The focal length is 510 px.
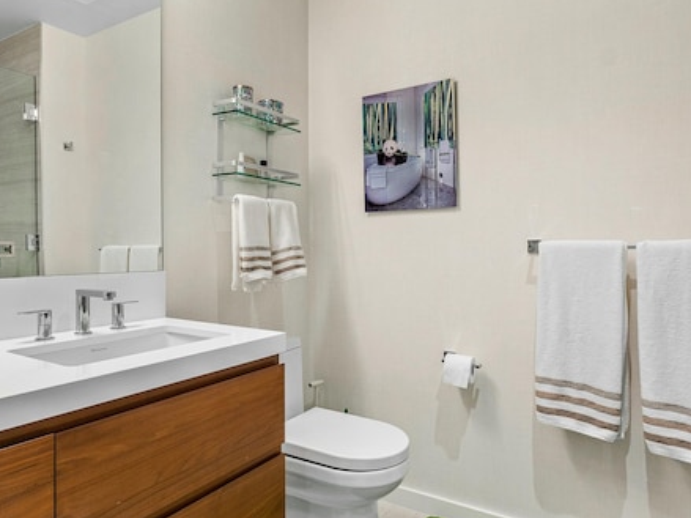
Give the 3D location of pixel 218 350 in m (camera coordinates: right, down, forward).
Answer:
(-0.30, 0.21, 1.18)

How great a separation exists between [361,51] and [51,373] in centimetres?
193

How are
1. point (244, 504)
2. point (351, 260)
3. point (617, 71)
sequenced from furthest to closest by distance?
point (351, 260), point (617, 71), point (244, 504)

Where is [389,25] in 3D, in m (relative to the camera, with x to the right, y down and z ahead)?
(0.18, -1.01, 2.26)

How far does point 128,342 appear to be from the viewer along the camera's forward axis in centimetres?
146

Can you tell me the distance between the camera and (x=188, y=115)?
73.1 inches

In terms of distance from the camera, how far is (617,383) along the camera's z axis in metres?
1.74

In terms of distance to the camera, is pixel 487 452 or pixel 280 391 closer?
pixel 280 391

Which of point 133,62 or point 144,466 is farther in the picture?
point 133,62

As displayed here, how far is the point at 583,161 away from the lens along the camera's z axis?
1888 mm

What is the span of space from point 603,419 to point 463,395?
1.71 ft

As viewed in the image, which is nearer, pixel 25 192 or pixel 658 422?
pixel 25 192

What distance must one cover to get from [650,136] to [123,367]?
5.79 feet

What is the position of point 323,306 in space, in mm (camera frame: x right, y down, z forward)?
(-113, 228, 2460)

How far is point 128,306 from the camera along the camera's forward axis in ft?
5.36

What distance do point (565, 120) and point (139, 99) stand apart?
151 centimetres

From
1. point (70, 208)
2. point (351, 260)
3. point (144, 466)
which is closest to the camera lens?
point (144, 466)

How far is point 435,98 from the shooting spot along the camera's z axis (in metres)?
2.15

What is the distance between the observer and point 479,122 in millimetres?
2076

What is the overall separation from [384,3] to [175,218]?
1330 millimetres

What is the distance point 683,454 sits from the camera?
1.63 m

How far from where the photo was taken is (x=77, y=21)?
152 cm

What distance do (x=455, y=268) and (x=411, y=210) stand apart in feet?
1.02
